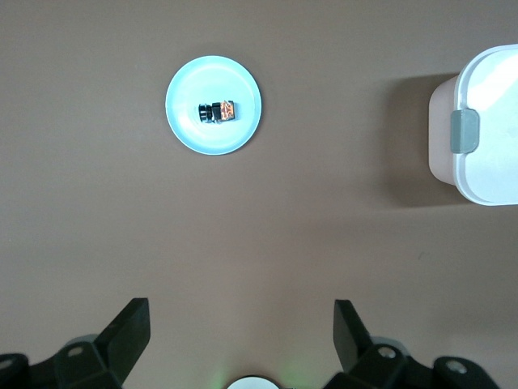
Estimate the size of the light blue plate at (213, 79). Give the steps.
Real span: about 18.5 cm
Edge pixels: (213, 56), (213, 154)
Apparent span = 154 - 56 = 98 px
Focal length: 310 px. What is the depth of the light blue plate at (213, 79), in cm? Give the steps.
Depth = focal length * real span / apparent span = 310 * 18.5 / 98 = 58.5 cm
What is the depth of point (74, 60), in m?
0.608
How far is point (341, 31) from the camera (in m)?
0.592
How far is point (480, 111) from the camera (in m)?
0.467
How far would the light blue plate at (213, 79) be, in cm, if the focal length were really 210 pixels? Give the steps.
Depth = focal length * real span / apparent span = 210 * 18.5 / 98 = 39.6 cm
